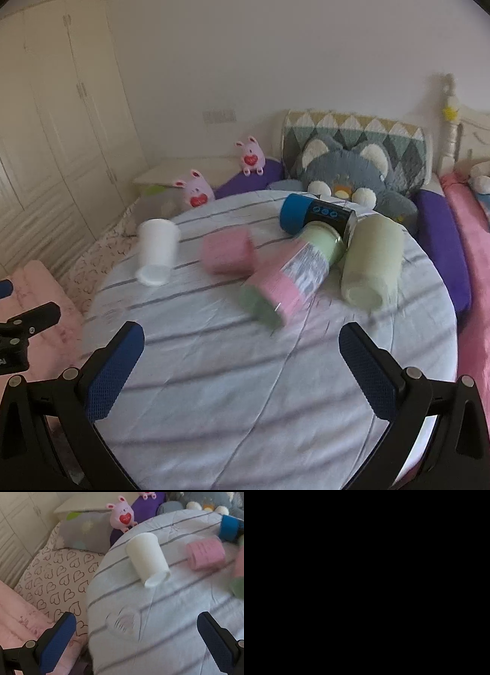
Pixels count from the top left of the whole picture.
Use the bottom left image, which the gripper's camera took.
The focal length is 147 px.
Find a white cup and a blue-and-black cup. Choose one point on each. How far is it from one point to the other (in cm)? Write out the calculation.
White cup: at (147, 559), depth ≈ 25.3 cm
Blue-and-black cup: at (237, 529), depth ≈ 27.8 cm
Gap in the image plane ≈ 23.8 cm
Depth gap = 27.8 - 25.3 = 2.5 cm
Straight-line distance = √(gap in the image plane² + depth gap²) = √(23.8² + 2.5²) = 23.9 cm
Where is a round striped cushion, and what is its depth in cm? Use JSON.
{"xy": [162, 616], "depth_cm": 23.7}
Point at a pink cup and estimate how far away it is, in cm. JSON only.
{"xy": [206, 552], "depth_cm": 25.0}
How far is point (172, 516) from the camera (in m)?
0.417
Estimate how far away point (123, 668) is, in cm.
19.2
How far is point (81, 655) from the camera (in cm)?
55.7
